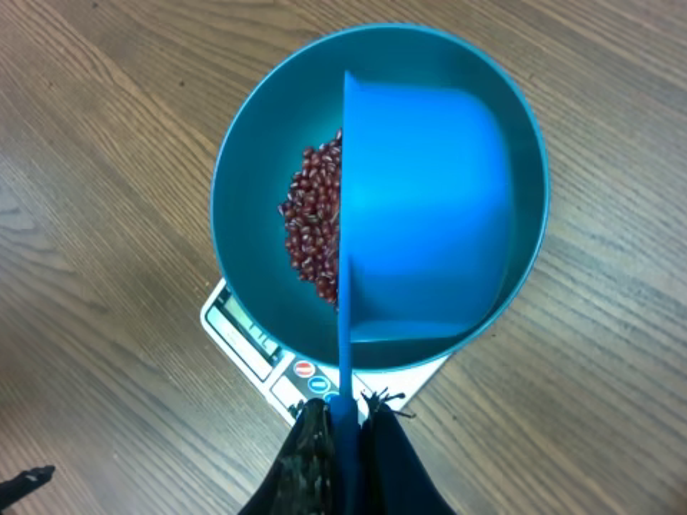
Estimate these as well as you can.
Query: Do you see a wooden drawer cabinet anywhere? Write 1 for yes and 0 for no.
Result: 0
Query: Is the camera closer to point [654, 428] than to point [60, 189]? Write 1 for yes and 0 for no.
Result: 1
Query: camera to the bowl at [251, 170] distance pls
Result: about 26.7 centimeters
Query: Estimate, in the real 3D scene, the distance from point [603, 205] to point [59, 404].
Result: about 45.4 centimeters
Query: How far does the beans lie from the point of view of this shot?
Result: about 28.1 centimeters
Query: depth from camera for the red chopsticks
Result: I don't see the red chopsticks anywhere in the frame.
